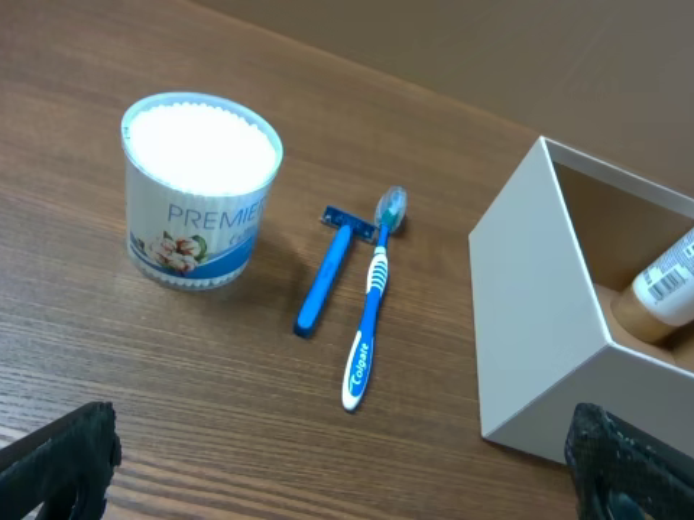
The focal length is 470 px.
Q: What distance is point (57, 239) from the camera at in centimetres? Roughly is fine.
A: 27 cm
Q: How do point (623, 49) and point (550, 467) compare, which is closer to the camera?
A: Point (550, 467)
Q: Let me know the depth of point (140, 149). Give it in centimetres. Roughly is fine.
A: 22 cm
